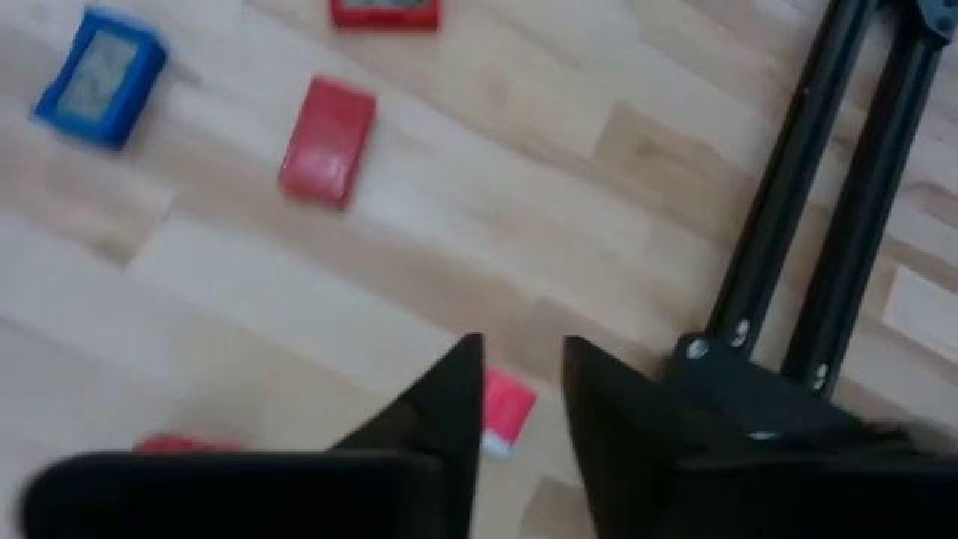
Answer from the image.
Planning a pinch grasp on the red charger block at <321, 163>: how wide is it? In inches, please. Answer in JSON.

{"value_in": 1.4}

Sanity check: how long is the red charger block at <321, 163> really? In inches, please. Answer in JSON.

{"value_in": 2.5}

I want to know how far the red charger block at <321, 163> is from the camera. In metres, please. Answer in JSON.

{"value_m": 0.251}

